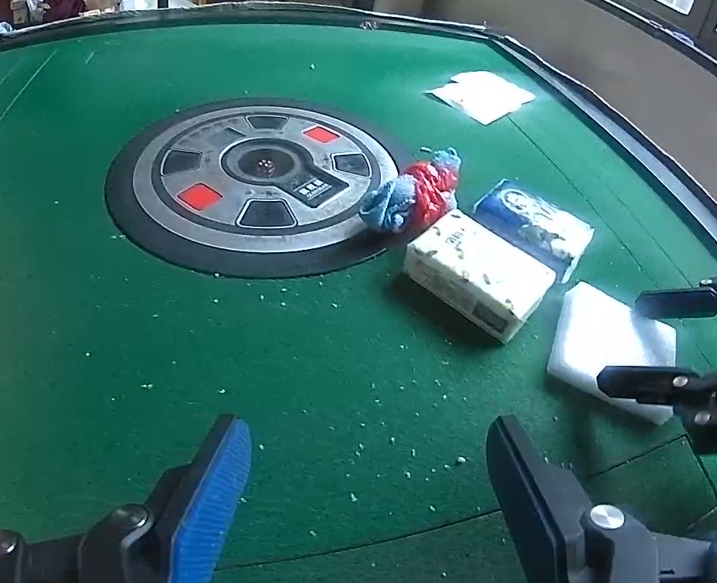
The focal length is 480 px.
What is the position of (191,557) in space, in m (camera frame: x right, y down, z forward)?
(-0.028, 0.044, 0.067)

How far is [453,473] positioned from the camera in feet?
0.643

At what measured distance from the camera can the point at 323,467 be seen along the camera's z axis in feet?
0.621

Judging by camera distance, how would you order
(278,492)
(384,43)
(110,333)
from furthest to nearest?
(384,43)
(110,333)
(278,492)

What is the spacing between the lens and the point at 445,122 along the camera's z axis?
17.34 inches

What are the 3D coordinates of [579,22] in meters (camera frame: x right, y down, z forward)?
(0.739, -0.917, 1.302)

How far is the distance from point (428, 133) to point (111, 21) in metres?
0.512

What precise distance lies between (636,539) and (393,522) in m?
0.130

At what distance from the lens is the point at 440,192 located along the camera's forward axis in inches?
11.66

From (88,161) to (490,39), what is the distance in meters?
0.665

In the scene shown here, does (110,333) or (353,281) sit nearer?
(110,333)

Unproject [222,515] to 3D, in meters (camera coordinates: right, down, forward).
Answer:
(-0.028, 0.046, 0.087)

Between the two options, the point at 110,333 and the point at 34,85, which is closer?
the point at 110,333

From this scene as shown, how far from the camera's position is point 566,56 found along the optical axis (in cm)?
140.7

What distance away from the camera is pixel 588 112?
1.767ft

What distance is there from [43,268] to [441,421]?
23.7cm

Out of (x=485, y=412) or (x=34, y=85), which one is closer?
(x=485, y=412)

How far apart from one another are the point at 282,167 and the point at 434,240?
137mm

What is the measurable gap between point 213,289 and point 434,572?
0.177m

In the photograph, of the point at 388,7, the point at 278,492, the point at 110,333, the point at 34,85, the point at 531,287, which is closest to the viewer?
the point at 278,492

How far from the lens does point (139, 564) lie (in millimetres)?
61

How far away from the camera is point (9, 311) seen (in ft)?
0.692

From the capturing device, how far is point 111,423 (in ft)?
0.604
